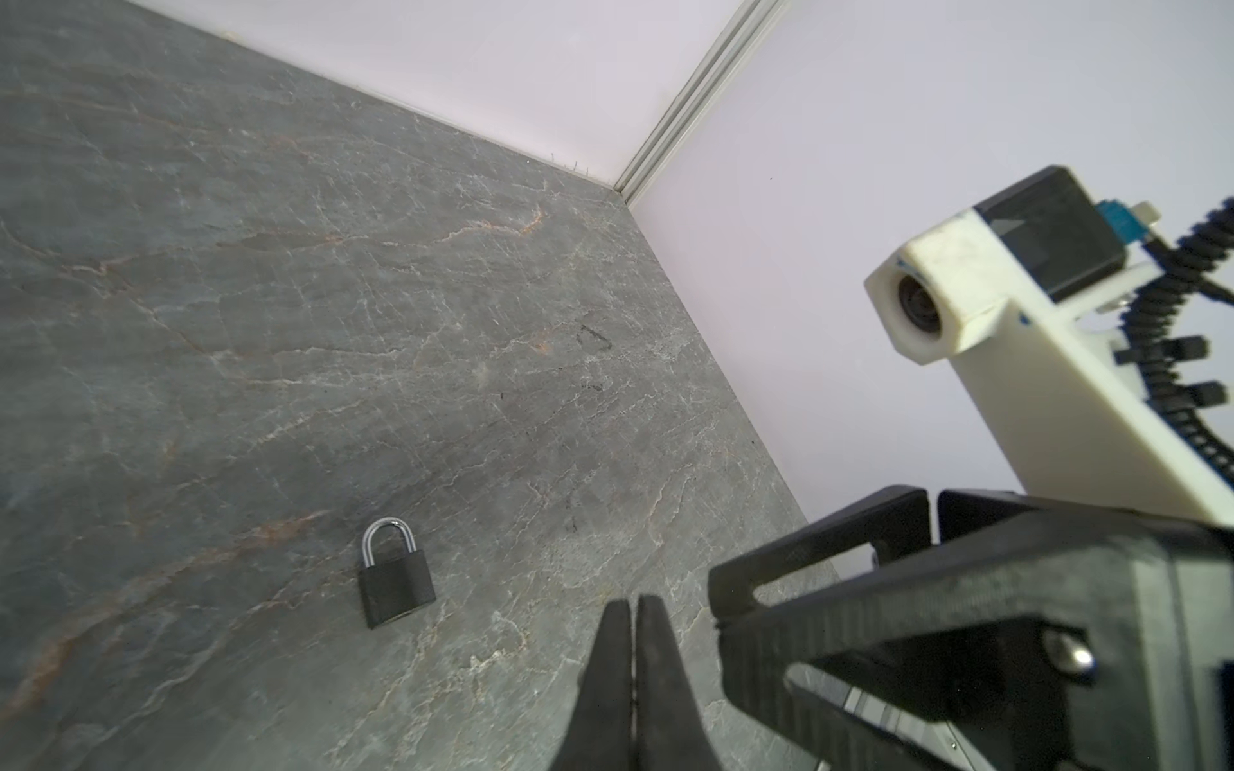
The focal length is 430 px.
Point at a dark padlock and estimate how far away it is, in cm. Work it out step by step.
Pixel: (396, 584)
Edge pixels: (377, 520), (403, 615)
Apparent size = √((403 − 377)² + (615 − 520)²) = 98 px
Real size ≈ 5.1 cm
Distance = focal length × real size ÷ apparent size = 430 × 5.1 ÷ 98 = 22.4 cm
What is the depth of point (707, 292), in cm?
67.5
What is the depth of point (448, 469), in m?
0.294
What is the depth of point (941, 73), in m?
0.502
